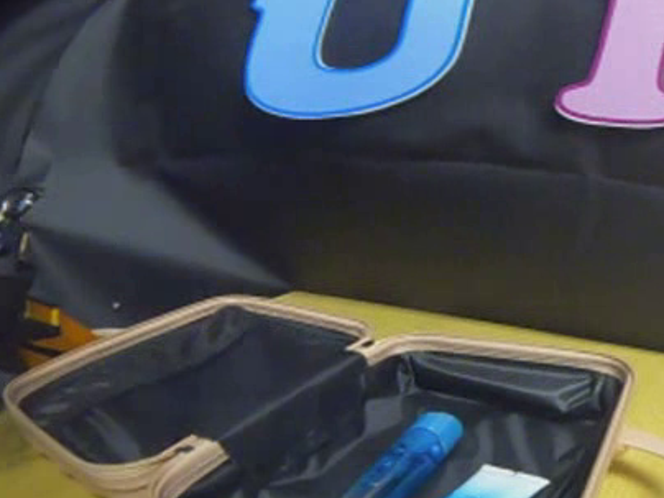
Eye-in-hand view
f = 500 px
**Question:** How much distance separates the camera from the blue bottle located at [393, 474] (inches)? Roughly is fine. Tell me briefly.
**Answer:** Close to 13 inches.

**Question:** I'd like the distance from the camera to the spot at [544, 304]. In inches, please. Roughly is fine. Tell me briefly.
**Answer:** Maybe 22 inches.

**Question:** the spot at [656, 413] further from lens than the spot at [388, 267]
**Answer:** nope

